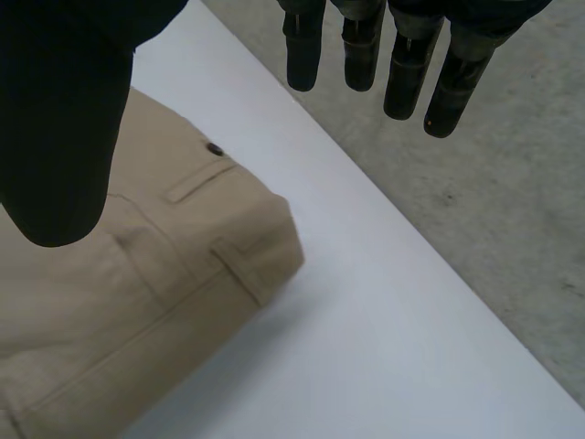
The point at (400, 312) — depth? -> 41.8 cm
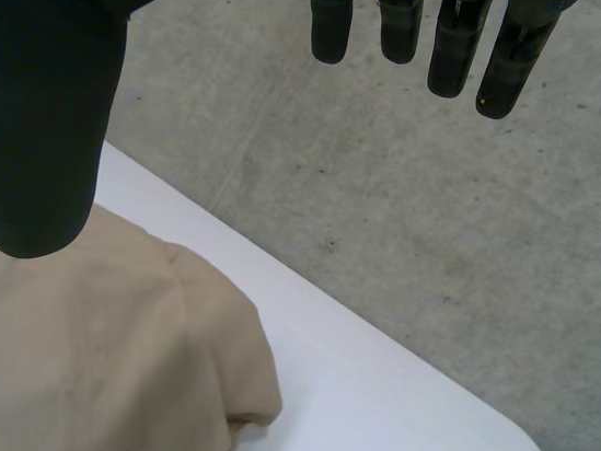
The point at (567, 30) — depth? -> 56.2 cm
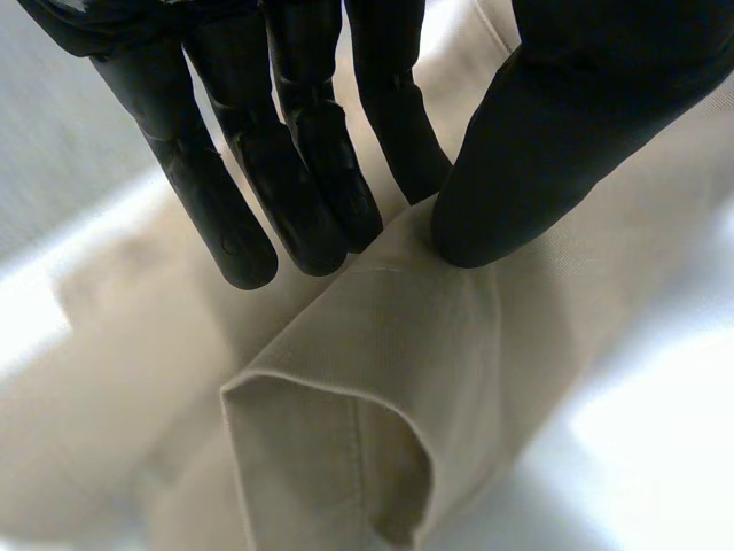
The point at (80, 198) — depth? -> 66.4 cm
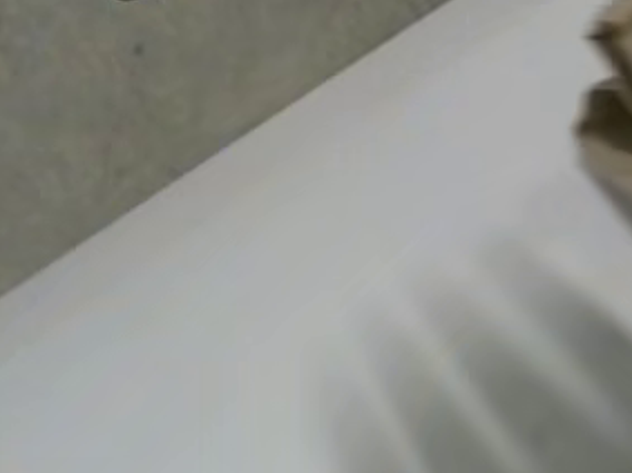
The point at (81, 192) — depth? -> 71.5 cm
